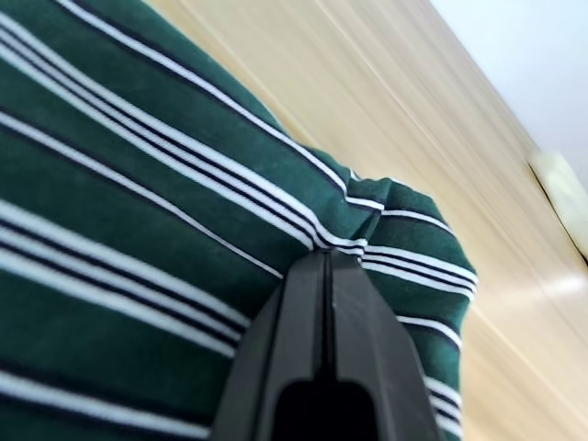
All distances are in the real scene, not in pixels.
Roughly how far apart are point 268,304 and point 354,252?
4.5cm

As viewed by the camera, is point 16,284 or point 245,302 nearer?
point 16,284

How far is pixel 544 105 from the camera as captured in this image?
0.50m

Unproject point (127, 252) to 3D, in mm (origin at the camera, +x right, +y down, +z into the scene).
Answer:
(-39, 4, 64)

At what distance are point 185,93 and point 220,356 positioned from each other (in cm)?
7.6

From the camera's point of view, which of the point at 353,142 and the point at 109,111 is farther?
the point at 353,142

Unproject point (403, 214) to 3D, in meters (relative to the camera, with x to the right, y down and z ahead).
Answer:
(0.041, -0.008, 0.110)

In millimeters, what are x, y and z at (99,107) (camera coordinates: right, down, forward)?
(-51, -32, 70)

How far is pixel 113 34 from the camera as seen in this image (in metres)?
0.07

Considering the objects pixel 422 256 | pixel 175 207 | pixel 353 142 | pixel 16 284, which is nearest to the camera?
pixel 16 284

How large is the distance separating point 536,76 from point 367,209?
595mm

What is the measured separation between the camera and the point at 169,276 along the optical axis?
67mm

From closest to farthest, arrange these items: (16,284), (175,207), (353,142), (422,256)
(16,284) < (175,207) < (422,256) < (353,142)

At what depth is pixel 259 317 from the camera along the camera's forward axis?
2.65 inches

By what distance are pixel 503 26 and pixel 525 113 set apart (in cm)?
16.1

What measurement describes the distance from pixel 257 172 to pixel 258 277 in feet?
0.11

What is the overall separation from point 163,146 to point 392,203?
0.09 meters

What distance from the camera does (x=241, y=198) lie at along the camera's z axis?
0.282 ft

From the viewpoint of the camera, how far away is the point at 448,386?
0.08 m

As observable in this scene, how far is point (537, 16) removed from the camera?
429 mm

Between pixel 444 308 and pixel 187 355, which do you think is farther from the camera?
pixel 444 308

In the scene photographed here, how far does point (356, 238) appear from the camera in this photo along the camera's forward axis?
0.342 feet

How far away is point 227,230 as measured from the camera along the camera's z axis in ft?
0.27
